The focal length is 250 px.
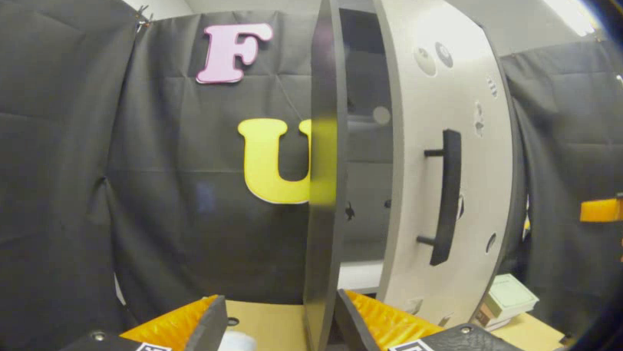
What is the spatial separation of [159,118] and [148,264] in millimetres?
619

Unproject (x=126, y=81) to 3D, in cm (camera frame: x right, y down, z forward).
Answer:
(-73.1, -43.6, 71.1)

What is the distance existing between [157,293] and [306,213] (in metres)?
0.680

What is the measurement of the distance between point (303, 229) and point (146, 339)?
753 millimetres

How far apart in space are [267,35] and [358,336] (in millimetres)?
1082

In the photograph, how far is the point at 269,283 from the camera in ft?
2.619

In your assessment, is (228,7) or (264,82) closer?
(264,82)

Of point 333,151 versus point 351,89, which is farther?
point 351,89

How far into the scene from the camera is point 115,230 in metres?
0.665

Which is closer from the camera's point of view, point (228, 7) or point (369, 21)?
point (369, 21)

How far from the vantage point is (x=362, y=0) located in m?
0.382

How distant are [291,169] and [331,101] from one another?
44.2cm

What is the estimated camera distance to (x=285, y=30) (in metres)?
0.869

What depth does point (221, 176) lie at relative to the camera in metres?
0.776

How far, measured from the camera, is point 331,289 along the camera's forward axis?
0.366 meters

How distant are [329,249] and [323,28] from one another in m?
0.490

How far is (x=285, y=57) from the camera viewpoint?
0.855 meters

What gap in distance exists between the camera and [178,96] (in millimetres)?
763

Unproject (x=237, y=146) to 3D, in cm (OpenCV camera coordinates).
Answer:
(-24.8, -11.2, 79.3)

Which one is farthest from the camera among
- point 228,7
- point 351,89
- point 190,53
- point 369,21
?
point 228,7

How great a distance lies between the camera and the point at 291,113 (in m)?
0.831

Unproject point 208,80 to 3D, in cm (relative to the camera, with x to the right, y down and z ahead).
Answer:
(-37.4, -40.5, 79.1)

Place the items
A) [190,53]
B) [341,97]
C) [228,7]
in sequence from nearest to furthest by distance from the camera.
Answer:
[341,97] < [190,53] < [228,7]
